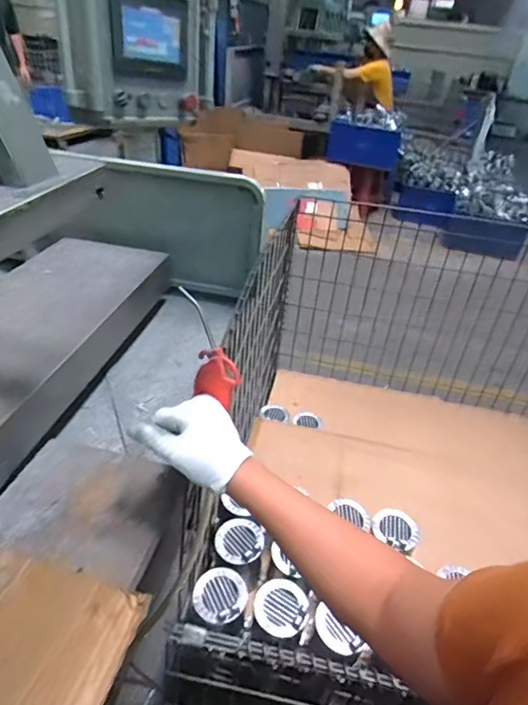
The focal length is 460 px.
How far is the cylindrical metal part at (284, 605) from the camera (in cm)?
72.9
